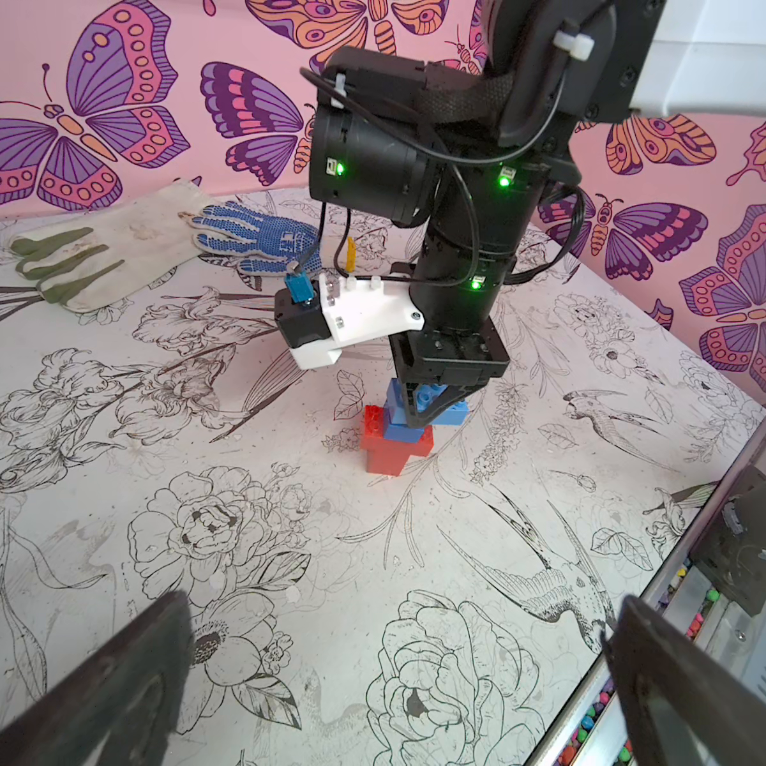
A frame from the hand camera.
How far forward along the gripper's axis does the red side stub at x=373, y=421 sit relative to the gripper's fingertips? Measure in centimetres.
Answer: 26.0 cm
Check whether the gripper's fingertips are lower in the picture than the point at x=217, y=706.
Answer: no
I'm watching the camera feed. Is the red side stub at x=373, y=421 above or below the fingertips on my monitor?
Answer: above
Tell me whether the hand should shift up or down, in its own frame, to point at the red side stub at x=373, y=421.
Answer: down
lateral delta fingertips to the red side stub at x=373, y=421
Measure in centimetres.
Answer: 2.8 cm to the left
